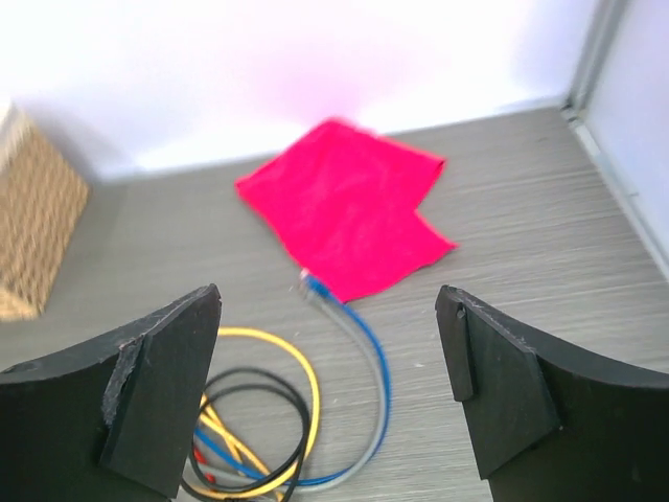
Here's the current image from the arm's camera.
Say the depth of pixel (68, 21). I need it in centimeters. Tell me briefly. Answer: Looking through the camera, pixel (68, 21) is about 53.3 cm away.
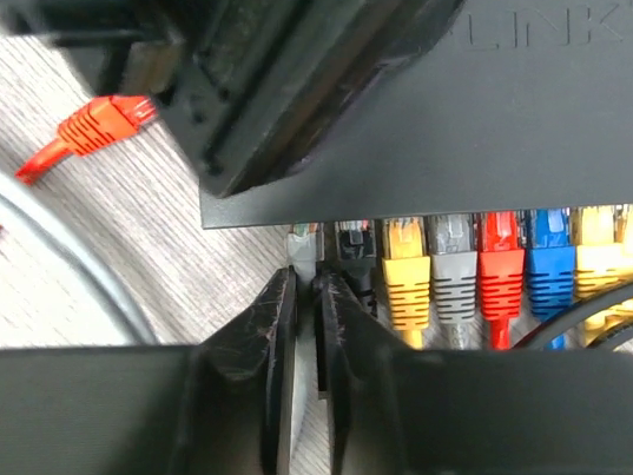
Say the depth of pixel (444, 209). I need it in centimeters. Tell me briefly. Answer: Looking through the camera, pixel (444, 209) is about 12.3 cm away.
